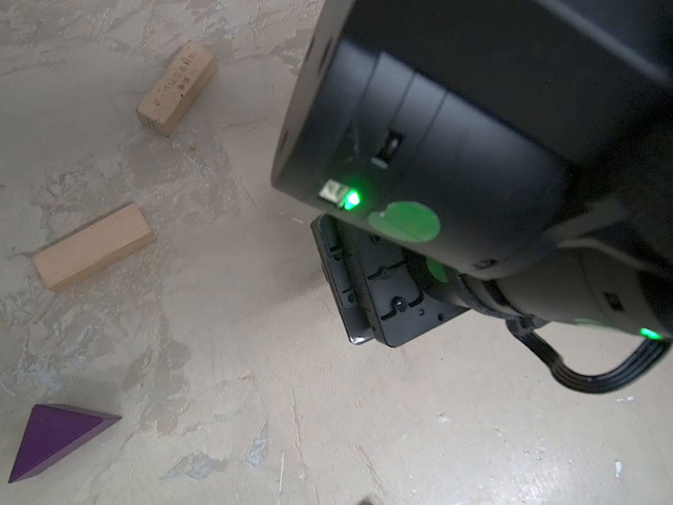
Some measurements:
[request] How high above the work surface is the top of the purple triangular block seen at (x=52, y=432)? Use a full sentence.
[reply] The top of the purple triangular block seen at (x=52, y=432) is 31 millimetres above the work surface.
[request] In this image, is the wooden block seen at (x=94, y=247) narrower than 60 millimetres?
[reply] yes
